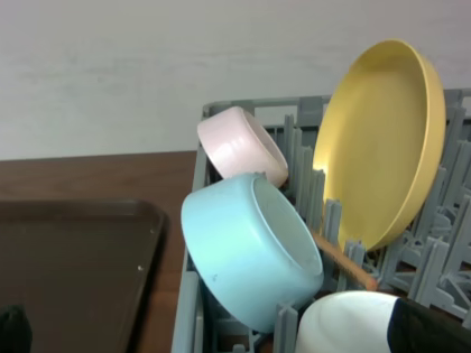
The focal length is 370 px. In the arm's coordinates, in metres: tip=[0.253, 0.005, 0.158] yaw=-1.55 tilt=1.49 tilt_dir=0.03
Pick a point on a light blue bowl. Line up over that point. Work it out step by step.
Light blue bowl: at (248, 240)
Where the gripper would land: below the image
Offset right in the image ≈ 0.023 m
Offset up in the image ≈ 0.116 m
Image right, in the arm's axes = (cos(yaw), sin(yaw)) = (cos(-1.55), sin(-1.55)) = (0.021, -1.000)
Image up, in the arm's axes = (-sin(yaw), cos(yaw)) = (1.000, 0.021)
Move = offset right × image right + offset up × image up = 0.023 × (0.021, -1.000) + 0.116 × (1.000, 0.021) = (0.116, -0.021) m
Goal = tip + move = (0.253, 0.005) + (0.116, -0.021) = (0.369, -0.016) m
Length of the move = √(0.116² + (-0.021)²) = 0.118 m
Lined up already (within 0.02 m)? 0.118 ≥ 0.02, so no
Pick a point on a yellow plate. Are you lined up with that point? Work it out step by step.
Yellow plate: at (380, 138)
Where the gripper would land: below the image
Offset right in the image ≈ 0.155 m
Offset up in the image ≈ 0.245 m
Image right, in the arm's axes = (cos(yaw), sin(yaw)) = (cos(-1.55), sin(-1.55)) = (0.021, -1.000)
Image up, in the arm's axes = (-sin(yaw), cos(yaw)) = (1.000, 0.021)
Move = offset right × image right + offset up × image up = 0.155 × (0.021, -1.000) + 0.245 × (1.000, 0.021) = (0.248, -0.150) m
Goal = tip + move = (0.253, 0.005) + (0.248, -0.150) = (0.501, -0.145) m
Length of the move = √(0.248² + (-0.150)²) = 0.290 m
Lined up (within 0.02 m)? 0.290 ≥ 0.02, so no
